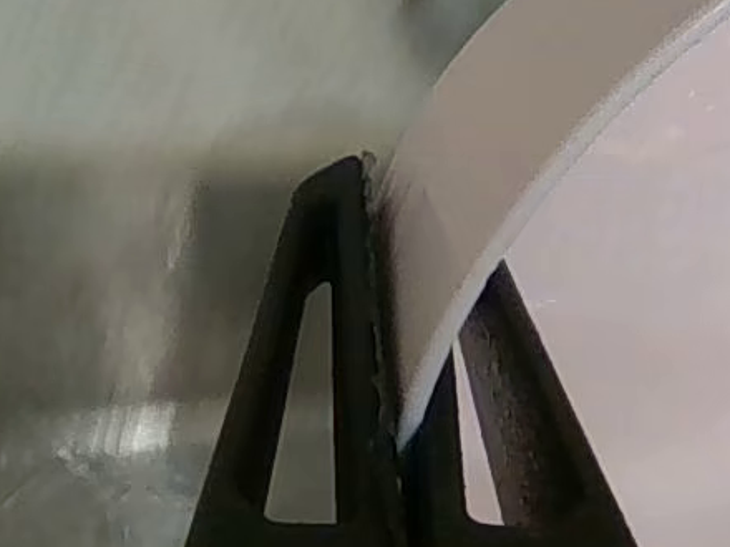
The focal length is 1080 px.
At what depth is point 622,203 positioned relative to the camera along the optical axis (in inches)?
6.33

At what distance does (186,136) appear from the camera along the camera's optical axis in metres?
0.371

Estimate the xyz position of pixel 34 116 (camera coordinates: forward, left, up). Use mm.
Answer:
(352, 112, 53)

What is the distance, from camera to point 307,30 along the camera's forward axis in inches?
16.44

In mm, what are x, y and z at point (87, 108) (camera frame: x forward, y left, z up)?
(362, 96, 57)

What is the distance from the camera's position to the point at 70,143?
0.353 meters

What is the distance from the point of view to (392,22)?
17.06 inches

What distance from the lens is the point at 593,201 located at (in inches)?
6.26

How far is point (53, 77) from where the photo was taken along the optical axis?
365 millimetres

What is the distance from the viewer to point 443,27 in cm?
42.5

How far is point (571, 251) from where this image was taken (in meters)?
0.161
